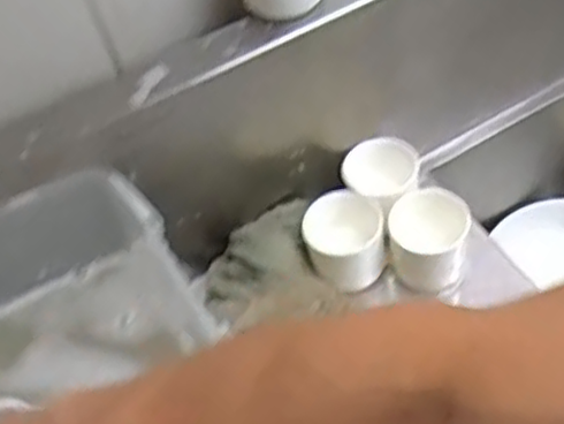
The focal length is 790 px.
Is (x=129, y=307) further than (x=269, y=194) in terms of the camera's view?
No

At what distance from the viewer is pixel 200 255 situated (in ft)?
2.33

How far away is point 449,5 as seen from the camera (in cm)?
99.4

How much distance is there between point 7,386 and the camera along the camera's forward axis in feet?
1.78

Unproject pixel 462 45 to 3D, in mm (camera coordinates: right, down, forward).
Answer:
(233, -215, 1011)

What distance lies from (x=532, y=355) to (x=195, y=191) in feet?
1.59

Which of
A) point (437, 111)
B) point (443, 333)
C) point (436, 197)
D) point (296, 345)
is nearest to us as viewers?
point (443, 333)

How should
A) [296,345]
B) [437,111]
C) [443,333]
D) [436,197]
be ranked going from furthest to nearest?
[437,111] → [436,197] → [296,345] → [443,333]

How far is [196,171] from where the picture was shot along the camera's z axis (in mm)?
704

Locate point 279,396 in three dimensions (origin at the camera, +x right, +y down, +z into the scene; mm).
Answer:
(-1, 77, 329)

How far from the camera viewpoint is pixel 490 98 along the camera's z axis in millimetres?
1023

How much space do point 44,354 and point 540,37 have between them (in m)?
0.74

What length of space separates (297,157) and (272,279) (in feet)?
0.35

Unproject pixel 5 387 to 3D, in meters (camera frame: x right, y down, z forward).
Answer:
(-0.185, 0.118, 0.542)

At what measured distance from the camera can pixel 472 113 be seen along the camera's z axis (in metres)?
1.03

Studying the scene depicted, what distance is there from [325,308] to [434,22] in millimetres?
498

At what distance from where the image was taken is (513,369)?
0.849 ft

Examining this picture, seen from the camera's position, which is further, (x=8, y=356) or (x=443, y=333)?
(x=8, y=356)

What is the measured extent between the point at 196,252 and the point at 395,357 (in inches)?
17.09

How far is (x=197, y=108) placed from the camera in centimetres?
70.1

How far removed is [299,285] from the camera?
0.66m
